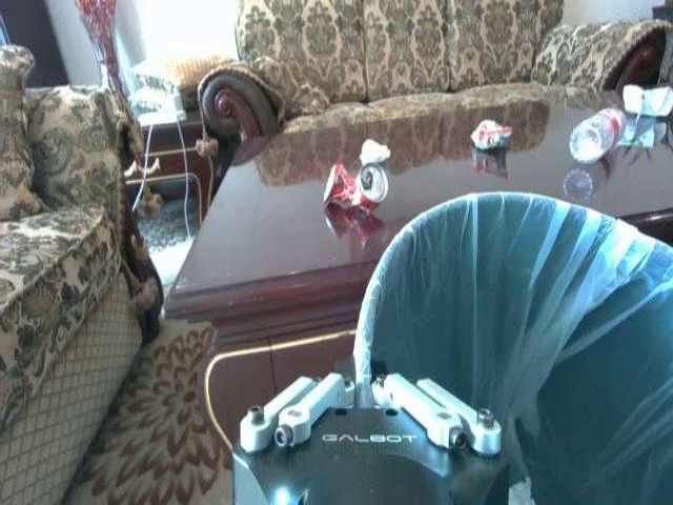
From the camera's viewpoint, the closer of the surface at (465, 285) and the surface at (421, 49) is the surface at (465, 285).
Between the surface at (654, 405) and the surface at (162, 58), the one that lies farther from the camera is the surface at (162, 58).
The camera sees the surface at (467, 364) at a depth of 0.253 metres.
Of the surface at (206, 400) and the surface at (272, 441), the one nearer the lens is the surface at (272, 441).
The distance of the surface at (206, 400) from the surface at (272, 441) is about 0.499 metres.
